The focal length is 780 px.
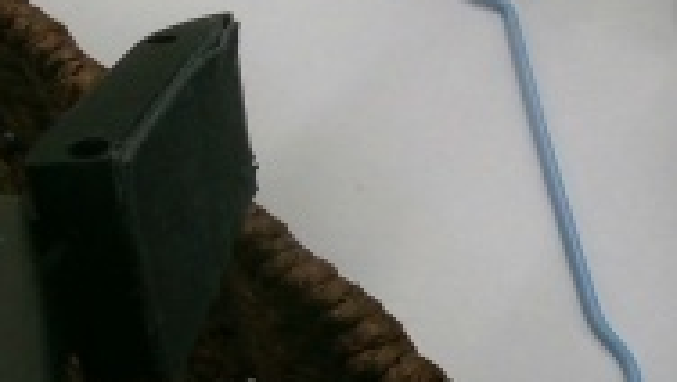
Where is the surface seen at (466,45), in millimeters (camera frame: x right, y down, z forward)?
(48, -55, 288)

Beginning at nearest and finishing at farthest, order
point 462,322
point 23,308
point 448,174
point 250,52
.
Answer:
1. point 23,308
2. point 462,322
3. point 448,174
4. point 250,52

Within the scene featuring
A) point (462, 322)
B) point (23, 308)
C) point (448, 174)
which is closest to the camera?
point (23, 308)

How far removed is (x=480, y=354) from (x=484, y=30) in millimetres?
125

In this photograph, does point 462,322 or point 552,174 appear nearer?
point 462,322

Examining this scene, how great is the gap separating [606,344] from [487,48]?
0.12 metres

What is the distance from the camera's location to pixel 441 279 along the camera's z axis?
245mm

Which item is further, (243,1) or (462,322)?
(243,1)

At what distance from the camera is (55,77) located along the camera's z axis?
0.444 feet

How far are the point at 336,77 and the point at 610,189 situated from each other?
4.08 inches

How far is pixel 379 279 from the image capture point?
244mm

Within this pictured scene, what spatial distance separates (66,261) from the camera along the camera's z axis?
0.08 meters

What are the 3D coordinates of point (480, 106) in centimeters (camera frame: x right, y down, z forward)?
(5.1, -3.0, 27.6)

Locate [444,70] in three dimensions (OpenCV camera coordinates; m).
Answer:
(0.039, -0.044, 0.283)

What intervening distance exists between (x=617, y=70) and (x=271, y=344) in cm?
19.6

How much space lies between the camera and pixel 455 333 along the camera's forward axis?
0.776ft

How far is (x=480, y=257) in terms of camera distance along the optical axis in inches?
9.78

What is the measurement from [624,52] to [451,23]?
6.8 cm

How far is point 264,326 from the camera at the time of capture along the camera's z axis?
141 millimetres

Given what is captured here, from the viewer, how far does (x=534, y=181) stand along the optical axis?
0.26 metres

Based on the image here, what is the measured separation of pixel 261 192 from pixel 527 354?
0.10m

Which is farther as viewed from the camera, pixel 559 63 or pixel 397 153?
pixel 559 63

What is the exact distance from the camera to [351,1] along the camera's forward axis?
0.971 ft
